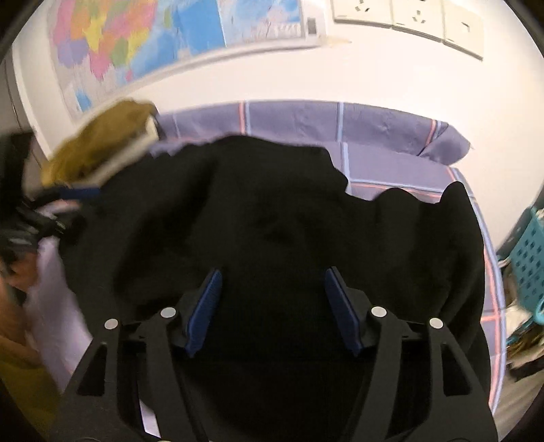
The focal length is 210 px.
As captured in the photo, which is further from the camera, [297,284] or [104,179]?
[104,179]

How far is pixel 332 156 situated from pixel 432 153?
196 millimetres

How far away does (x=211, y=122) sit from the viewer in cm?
36.1

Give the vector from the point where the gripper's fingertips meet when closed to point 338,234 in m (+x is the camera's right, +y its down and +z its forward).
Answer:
(0.042, -0.027, 0.002)

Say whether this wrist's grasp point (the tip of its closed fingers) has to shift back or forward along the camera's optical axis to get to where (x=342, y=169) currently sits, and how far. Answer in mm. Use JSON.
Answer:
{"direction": "forward", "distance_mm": 103}

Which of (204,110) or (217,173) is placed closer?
(217,173)

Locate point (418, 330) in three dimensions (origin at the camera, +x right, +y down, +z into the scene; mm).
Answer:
(59, 45, 60)

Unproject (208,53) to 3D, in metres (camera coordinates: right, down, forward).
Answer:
(-0.115, -0.293, 0.269)

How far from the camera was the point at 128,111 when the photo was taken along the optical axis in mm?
323

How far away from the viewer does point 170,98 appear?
357mm

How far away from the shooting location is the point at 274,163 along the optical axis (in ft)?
0.64

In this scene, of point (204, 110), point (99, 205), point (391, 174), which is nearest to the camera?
point (99, 205)

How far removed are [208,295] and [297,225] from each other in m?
0.08

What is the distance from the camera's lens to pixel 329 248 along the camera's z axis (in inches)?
4.95

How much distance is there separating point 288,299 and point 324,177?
0.366ft

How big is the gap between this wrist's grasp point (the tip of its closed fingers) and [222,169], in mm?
122

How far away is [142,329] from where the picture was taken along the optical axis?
0.06m

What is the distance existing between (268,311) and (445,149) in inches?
14.44

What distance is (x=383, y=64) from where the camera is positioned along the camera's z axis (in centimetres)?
21.2

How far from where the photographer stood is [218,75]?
0.30 meters

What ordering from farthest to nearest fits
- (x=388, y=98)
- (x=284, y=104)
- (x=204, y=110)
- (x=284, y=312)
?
1. (x=204, y=110)
2. (x=284, y=104)
3. (x=388, y=98)
4. (x=284, y=312)

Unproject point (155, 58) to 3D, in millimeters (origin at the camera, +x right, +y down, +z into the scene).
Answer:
(-244, -334, 281)

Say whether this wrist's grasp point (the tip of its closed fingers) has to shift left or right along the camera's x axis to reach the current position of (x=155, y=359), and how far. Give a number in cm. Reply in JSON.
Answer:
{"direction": "left", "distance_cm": 3.8}

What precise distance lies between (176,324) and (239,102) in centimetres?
36.4

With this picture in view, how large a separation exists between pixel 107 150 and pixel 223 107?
0.22 meters

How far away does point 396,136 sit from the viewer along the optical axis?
277 mm

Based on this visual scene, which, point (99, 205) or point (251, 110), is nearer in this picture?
point (99, 205)
